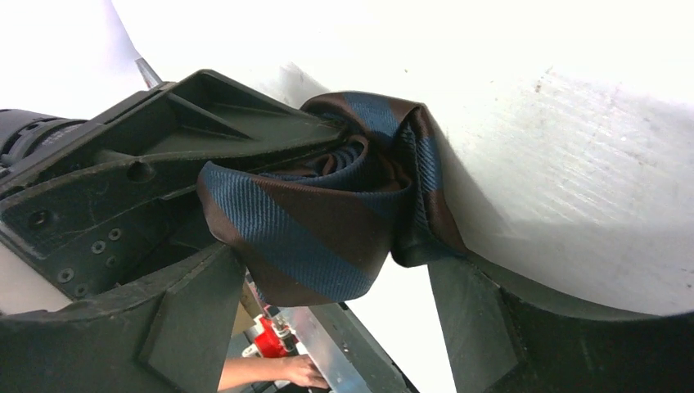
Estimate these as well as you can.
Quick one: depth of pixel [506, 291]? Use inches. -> 3.3 inches
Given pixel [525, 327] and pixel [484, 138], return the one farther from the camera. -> Pixel [484, 138]
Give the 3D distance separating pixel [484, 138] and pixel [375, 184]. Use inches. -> 1.7 inches
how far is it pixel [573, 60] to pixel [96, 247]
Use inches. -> 6.8 inches
